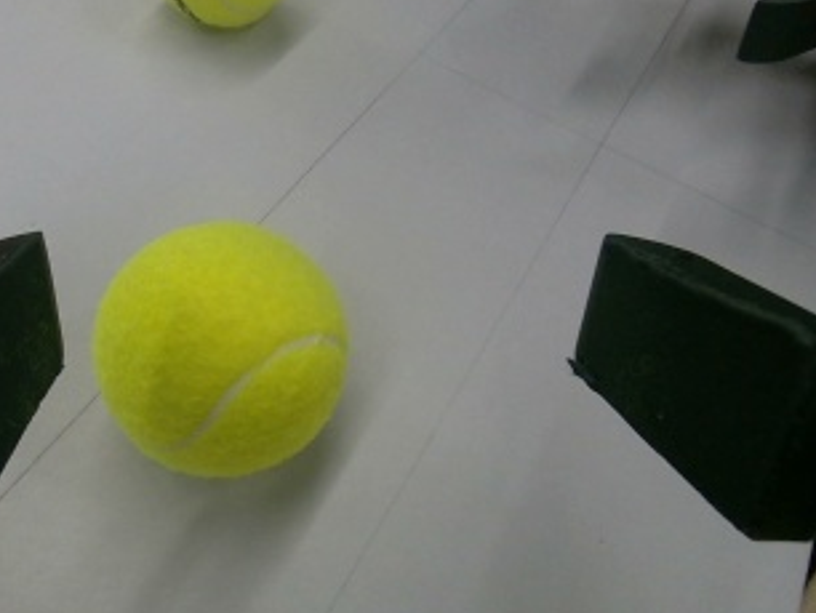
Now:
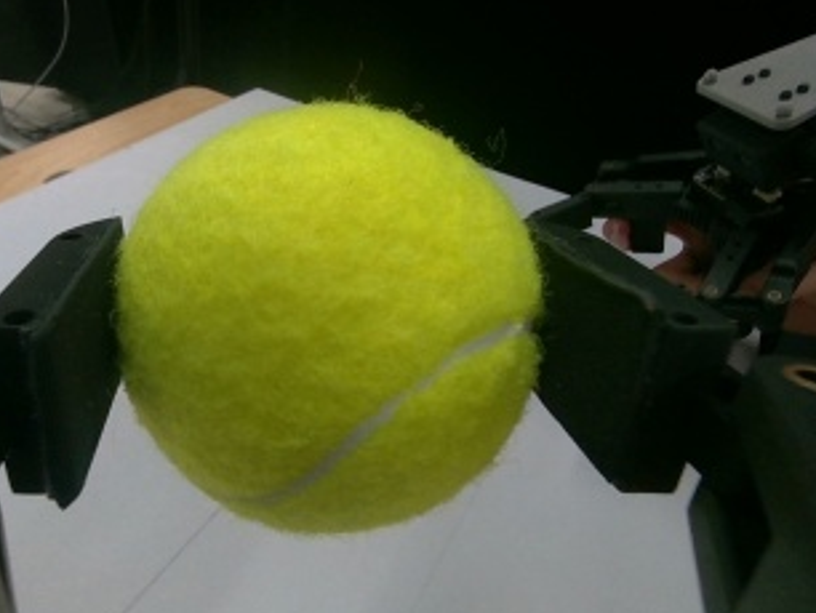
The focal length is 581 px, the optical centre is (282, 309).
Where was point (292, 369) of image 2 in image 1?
moved
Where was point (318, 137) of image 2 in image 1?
moved
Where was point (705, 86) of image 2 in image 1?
moved
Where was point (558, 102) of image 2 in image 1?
out of view
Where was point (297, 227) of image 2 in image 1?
moved
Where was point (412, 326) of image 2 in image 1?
moved
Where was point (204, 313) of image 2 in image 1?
moved
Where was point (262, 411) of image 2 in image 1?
moved
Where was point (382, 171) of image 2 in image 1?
moved
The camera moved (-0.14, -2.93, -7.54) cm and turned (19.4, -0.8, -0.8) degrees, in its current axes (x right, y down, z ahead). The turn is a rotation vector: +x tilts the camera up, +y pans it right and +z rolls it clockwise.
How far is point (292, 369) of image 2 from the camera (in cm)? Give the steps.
In image 1: it moved, so can't triangulate
Depth by eye ≈ 7.9 cm
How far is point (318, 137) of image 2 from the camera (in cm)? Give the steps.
In image 1: it moved, so can't triangulate
Depth by eye ≈ 8.5 cm
